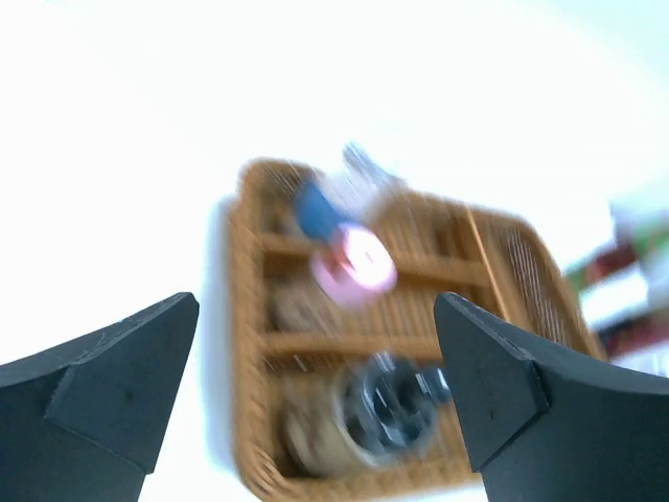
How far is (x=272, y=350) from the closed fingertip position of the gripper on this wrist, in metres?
0.149

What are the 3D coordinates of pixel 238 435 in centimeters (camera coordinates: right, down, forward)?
(-5.5, 11.2, 25.4)

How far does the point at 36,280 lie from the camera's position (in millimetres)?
300

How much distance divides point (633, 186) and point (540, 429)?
0.924m

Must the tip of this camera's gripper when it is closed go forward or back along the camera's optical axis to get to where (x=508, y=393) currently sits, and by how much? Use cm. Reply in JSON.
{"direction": "back", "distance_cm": 6.2}

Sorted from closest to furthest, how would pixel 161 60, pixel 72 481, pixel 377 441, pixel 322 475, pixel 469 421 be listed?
pixel 72 481, pixel 469 421, pixel 377 441, pixel 322 475, pixel 161 60

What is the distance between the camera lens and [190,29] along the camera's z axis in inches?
20.30

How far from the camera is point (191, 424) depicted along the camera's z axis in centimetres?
29.3

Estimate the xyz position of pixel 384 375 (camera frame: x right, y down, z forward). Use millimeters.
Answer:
(34, 71, 244)

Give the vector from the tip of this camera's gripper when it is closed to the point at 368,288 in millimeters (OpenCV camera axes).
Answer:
(34, 5, 134)

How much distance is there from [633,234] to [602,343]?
142 millimetres

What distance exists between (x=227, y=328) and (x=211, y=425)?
0.077 meters

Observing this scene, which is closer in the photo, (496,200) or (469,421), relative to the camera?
(469,421)

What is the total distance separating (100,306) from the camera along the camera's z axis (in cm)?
30.9

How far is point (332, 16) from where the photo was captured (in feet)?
1.649

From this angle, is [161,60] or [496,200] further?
[496,200]

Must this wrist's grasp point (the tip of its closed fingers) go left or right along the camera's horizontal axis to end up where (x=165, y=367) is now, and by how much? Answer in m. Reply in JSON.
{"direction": "left", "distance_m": 0.045}

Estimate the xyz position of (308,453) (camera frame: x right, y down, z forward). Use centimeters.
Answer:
(-1.3, 14.2, 29.3)

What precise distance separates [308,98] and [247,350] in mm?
415

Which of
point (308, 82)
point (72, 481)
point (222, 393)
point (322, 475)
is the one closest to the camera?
point (72, 481)

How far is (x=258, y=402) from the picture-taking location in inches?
10.21

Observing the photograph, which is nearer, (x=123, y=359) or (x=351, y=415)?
(x=123, y=359)

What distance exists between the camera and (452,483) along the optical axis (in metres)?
0.285

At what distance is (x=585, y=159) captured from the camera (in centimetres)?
72.0

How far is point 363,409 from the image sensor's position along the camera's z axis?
9.15 inches

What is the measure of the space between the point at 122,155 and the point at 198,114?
10.9 centimetres

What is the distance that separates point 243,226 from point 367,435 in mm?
182
